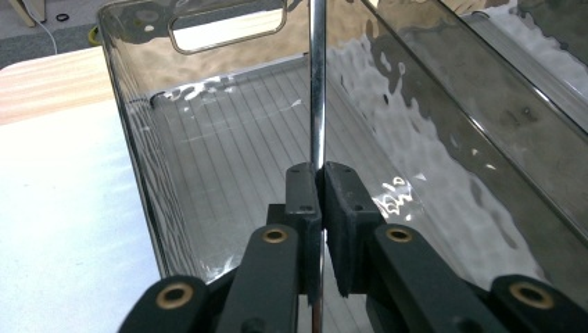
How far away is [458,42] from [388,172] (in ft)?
0.310

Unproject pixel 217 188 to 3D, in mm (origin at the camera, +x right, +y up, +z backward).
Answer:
(-51, -14, -200)

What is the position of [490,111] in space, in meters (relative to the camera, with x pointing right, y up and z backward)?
(0.122, 0.034, -0.186)

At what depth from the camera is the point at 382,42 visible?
0.610ft

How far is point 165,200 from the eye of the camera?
0.155m

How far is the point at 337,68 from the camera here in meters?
0.246

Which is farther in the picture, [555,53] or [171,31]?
[555,53]

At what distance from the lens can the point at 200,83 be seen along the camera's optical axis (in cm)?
24.5

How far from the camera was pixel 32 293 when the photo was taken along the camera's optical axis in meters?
0.160

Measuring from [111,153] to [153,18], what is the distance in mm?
94

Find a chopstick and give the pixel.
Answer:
(318, 89)

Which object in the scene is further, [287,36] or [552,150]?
[287,36]

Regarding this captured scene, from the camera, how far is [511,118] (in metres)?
0.175

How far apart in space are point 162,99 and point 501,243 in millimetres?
242

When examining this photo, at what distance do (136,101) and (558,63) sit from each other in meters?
0.353

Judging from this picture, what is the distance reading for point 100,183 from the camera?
0.638 ft

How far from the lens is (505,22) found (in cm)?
30.4

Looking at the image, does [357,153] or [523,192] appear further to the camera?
[357,153]
